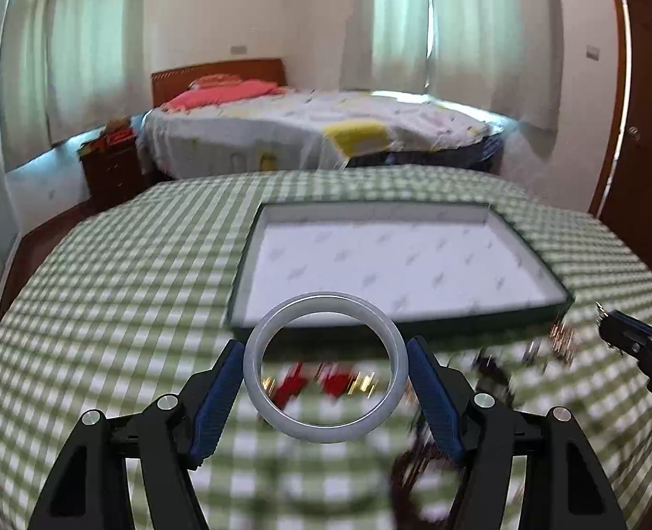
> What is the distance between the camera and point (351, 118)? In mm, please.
~763 mm
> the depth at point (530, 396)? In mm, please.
~172 mm
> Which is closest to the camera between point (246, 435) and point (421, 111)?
point (246, 435)
